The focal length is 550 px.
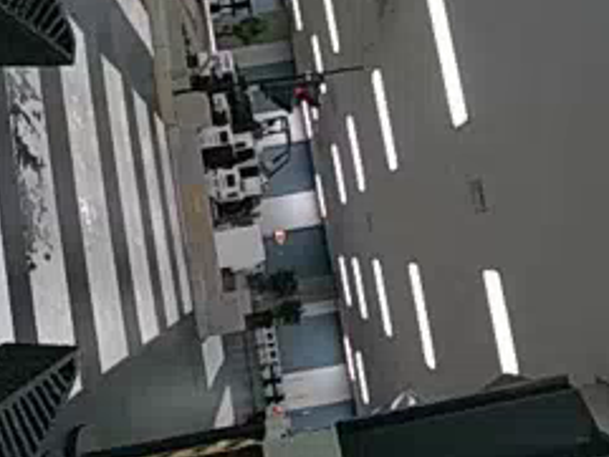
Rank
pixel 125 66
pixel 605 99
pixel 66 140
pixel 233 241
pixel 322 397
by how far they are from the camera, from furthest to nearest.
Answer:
pixel 322 397, pixel 233 241, pixel 125 66, pixel 66 140, pixel 605 99

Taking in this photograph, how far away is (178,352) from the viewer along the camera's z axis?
16.919ft

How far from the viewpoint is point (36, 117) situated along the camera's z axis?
266.3 centimetres

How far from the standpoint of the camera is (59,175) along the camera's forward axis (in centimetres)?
286.3

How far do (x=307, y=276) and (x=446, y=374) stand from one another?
27.600 feet

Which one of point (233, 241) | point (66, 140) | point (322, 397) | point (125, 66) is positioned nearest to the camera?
point (66, 140)

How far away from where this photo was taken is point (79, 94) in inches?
133.58

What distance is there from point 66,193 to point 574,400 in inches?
100.25

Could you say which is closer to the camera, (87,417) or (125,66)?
(87,417)

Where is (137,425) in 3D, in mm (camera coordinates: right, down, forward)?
(-1080, 1271, 3543)

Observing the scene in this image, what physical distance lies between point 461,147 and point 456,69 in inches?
24.99

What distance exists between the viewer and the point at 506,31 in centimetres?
339.0

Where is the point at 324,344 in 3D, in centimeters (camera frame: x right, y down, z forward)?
(51.2, 308.6, 1484.9)

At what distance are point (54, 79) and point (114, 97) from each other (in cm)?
134.6

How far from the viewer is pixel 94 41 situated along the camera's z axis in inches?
155.12

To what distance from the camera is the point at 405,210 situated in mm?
6603

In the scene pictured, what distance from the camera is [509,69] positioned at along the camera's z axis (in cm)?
345.3

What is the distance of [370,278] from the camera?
385.71 inches

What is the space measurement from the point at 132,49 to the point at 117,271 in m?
2.701

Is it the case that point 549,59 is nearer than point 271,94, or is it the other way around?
point 549,59

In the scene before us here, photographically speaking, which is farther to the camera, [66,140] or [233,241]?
[233,241]

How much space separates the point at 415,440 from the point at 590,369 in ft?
6.634

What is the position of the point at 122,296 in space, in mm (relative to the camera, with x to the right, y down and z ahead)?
(-1238, 462, 3689)
